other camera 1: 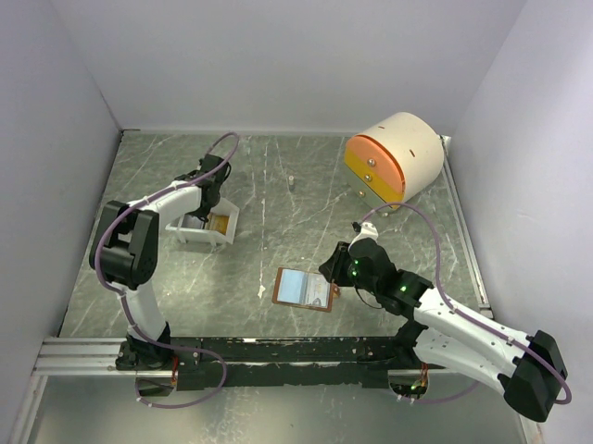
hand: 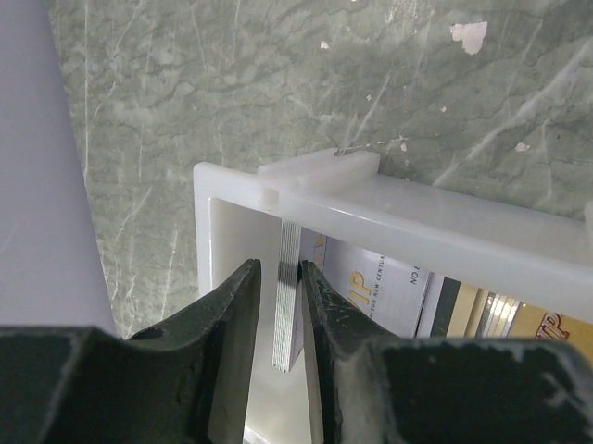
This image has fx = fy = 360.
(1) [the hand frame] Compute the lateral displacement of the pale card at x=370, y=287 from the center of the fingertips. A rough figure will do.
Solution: right: 3 cm
